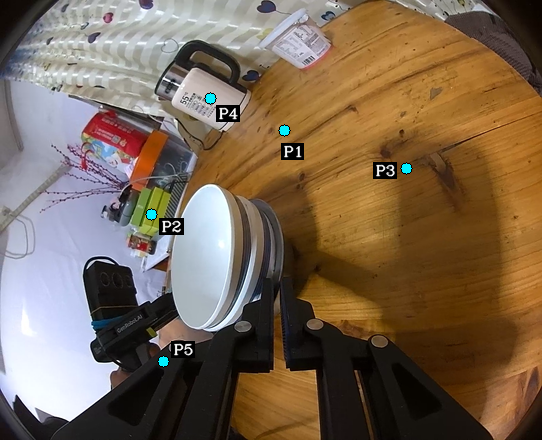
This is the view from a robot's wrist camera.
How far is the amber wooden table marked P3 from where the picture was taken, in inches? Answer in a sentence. From where the picture was taken, the amber wooden table marked P3 is about 4.7 in away.
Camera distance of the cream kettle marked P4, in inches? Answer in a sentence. In this image, the depth of the cream kettle marked P4 is roughly 16.7 in.
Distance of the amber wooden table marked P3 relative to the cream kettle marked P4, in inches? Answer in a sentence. Measured in 3D, the distance from the cream kettle marked P4 to the amber wooden table marked P3 is 19.0 in.
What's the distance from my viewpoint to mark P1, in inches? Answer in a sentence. The range from the camera to mark P1 is 10.4 in.
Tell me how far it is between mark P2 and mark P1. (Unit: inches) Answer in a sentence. Mark P2 and mark P1 are 24.1 in apart.
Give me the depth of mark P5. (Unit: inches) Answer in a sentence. By my estimate, mark P5 is 2.1 in from the camera.
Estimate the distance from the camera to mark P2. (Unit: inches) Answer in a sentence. The camera sees mark P2 at a depth of 26.3 in.
